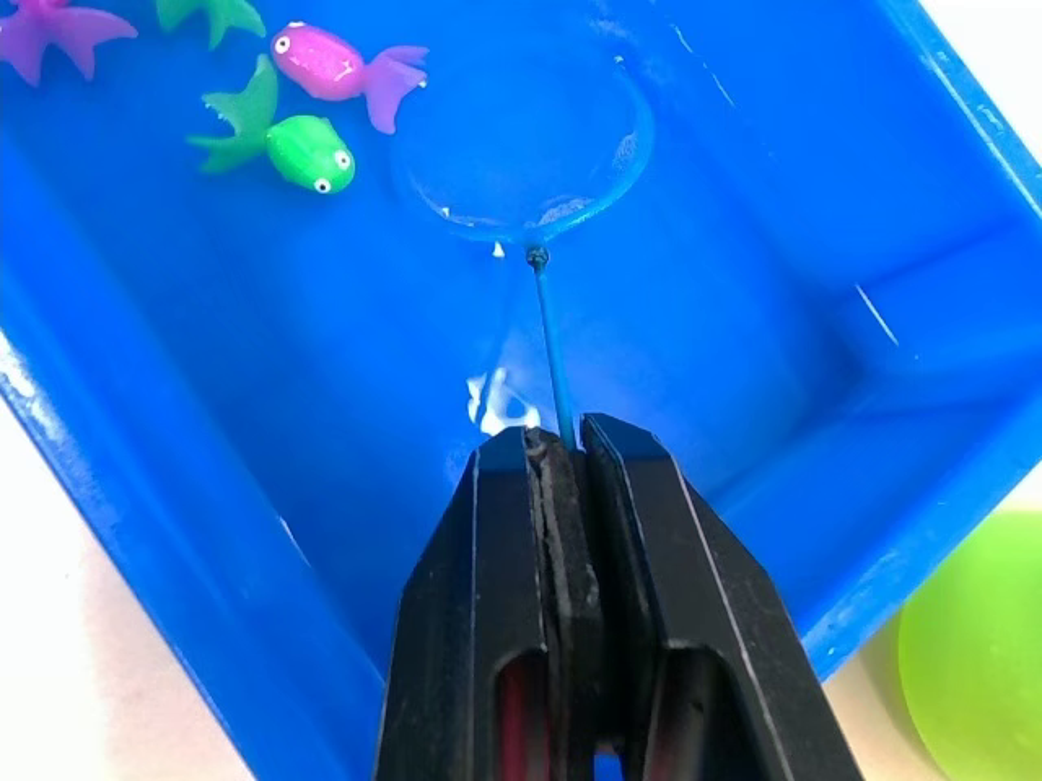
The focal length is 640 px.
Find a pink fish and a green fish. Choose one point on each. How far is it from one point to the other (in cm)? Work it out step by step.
Pink fish: at (334, 67), depth ≈ 16.3 cm
Green fish: at (285, 145), depth ≈ 15.4 cm
Offset in the image plane ≈ 2.5 cm
Depth offset = 16.3 - 15.4 = 0.9 cm
Total distance = sqrt(offset in the image plane^2 + depth offset^2) = sqrt(2.5^2 + 0.9^2) = 2.7 cm
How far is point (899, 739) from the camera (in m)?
0.177
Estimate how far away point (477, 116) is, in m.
0.175
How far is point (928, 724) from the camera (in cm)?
16.9
